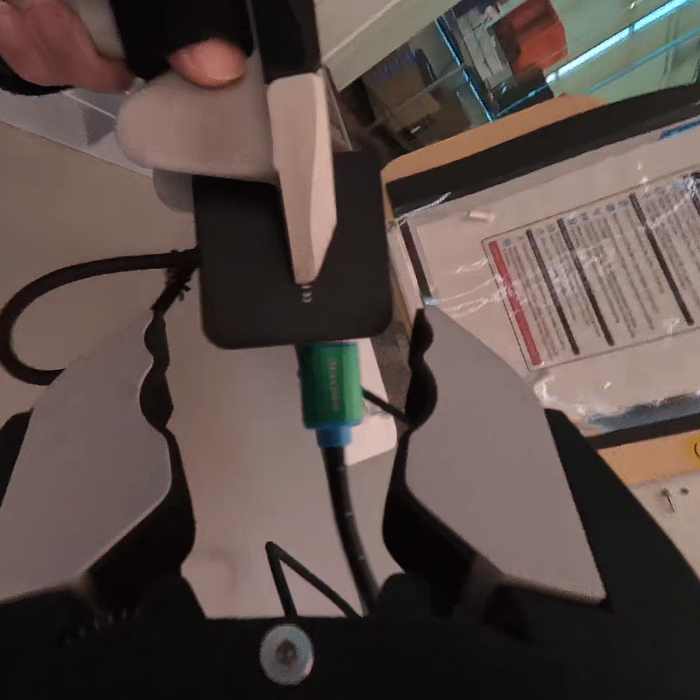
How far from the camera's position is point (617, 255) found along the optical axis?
1.367 ft

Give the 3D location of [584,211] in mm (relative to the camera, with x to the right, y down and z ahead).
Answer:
(200, -123, 426)

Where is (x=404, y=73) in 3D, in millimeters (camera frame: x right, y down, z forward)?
(381, -2071, 3418)

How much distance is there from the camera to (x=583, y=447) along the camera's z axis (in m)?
0.087

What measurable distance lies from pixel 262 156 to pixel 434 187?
359 mm

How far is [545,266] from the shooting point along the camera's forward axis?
426mm

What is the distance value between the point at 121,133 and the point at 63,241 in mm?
216

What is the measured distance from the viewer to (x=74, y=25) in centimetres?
12.7

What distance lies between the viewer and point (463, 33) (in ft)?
10.326

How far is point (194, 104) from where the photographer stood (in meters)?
0.121

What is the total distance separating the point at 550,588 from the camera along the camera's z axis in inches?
2.56

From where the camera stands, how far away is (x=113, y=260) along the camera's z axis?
5.88 inches

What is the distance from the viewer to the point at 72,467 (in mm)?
73

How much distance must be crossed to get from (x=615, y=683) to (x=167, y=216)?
409mm

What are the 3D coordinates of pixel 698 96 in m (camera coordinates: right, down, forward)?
(0.298, -0.223, 0.435)

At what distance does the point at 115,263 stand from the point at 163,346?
0.056 m
